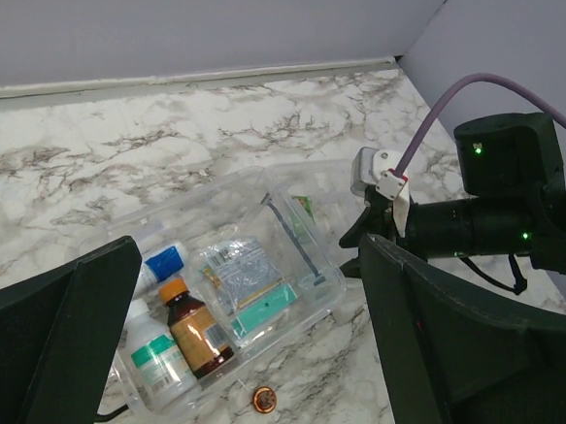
<question>If the photo were flipped vertically, which side would the white bottle at (167,375) be on, right or left?</question>
<answer>left</answer>
<question>If the brown bottle at (201,341) were pushed farther away from the gripper in the camera view, which side of the gripper would it end up on, right or left?</question>
<answer>left</answer>
